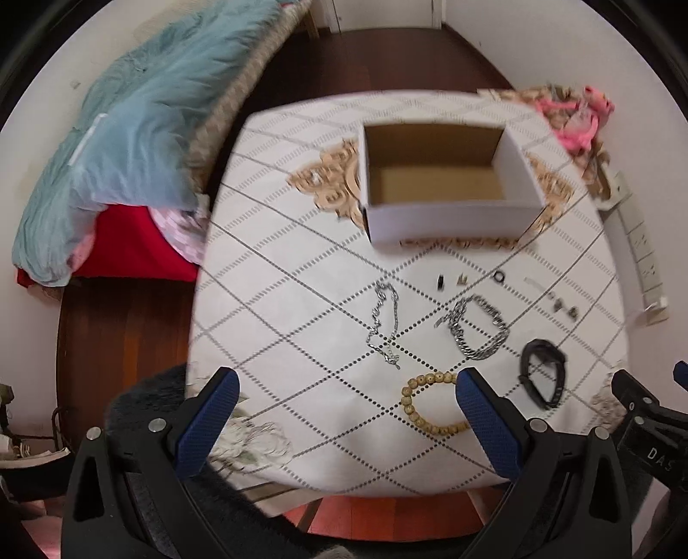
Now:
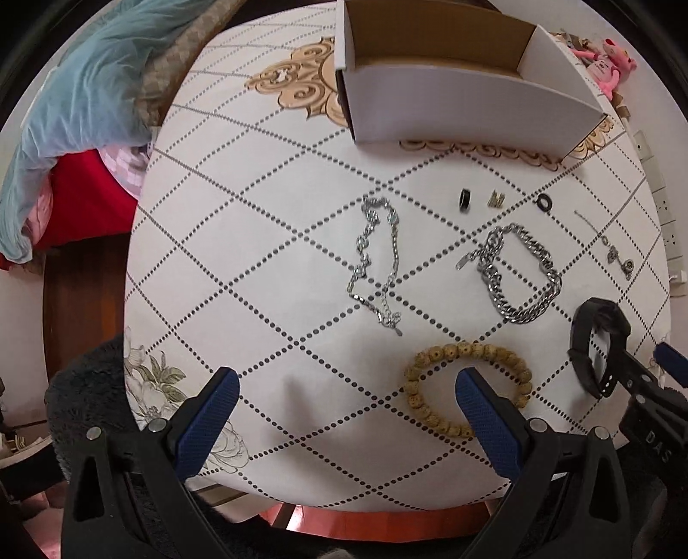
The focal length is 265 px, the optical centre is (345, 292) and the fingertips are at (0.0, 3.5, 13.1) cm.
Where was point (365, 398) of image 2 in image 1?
[377, 409]
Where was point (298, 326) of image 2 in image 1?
[334, 363]
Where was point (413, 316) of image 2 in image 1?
[407, 357]
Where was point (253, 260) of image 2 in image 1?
[304, 321]
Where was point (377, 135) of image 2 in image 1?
[385, 241]
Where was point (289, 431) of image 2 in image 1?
[325, 433]
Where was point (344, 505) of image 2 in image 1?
[361, 489]
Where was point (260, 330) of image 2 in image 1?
[309, 366]
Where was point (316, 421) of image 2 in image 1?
[344, 425]
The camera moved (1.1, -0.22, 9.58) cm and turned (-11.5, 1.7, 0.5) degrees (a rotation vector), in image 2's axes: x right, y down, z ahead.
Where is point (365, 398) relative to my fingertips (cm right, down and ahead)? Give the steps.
Same point in image 1: (377, 409)
Lens distortion: too large to triangulate
Estimated depth ≈ 14.5 cm
Right of the camera ≈ 1.1 cm
Down from the camera ≈ 6.2 cm
Offset = (right, down, depth) - fingertips = (1.1, 6.2, 14.5) - (0.0, 3.5, 13.1) = (1.1, 2.7, 1.4) cm
If I closed now, would that point be between the fingertips? no
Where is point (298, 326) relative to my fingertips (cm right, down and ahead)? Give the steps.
Same point in image 1: (334, 363)
Lens distortion: small
With the camera's turn undone = (334, 363) rotated by (11.5, -1.7, -0.5) degrees = (327, 308)
Shift in x = 327 - 298 = 29 px
Pixels from centre = 327 - 345 = -18 px
Depth = (focal length × move right - pixels from centre × move ahead) / shift = (265 × 1.1 - (-18) × 9.58) / 29 = (291.5 - (-172.44)) / 29 = 463.94 / 29 = 16.0 cm
Right of the camera = (x - centre x) × depth / focal length = (298 - 345) × 16.0 / 265 = -2.8 cm
Down from the camera = (y - centre y) × depth / focal length = (326 - 292) × 16.0 / 265 = 2.1 cm
Offset = (right, down, depth) - fingertips = (-2.8, 2.1, 16.0) - (0.0, 3.5, 13.1) = (-2.8, -1.4, 2.9) cm
If I closed now, would that point be between the fingertips? no
